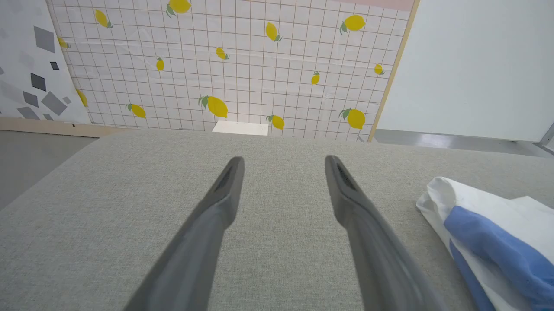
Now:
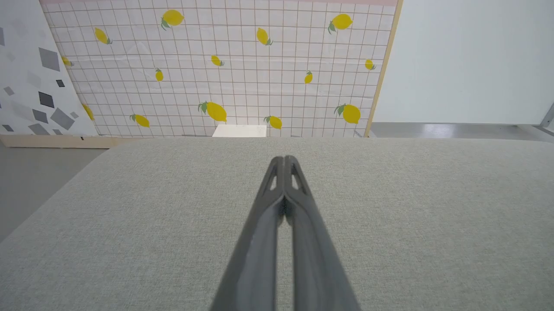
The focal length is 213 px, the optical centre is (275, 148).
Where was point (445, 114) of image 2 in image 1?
[448, 126]
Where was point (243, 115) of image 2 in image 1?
[245, 112]
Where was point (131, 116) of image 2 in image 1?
[127, 106]
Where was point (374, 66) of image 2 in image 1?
[383, 71]
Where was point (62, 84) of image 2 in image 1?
[56, 67]
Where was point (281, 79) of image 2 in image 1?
[287, 77]
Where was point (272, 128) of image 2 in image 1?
[274, 127]
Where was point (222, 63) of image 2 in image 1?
[227, 56]
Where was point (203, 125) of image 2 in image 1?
[202, 119]
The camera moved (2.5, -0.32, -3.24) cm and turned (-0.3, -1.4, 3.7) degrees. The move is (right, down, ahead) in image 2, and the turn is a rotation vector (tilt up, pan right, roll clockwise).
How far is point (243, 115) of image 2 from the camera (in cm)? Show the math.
Match in image 1: (245, 112)
Lens distortion: small
With the camera's turn undone = (245, 112) rotated by (0.3, 1.4, -3.7) degrees = (248, 113)
Shift in x = 248 - 243 = 5 px, too small to triangulate
Depth ≈ 95.2 cm
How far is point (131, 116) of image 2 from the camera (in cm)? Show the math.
Match in image 1: (127, 106)
Lens distortion: small
With the camera's turn undone = (127, 106) rotated by (0.3, 1.4, -3.7) degrees = (132, 115)
Shift in x = 132 - 131 = 1 px, too small to triangulate
Depth ≈ 95.1 cm
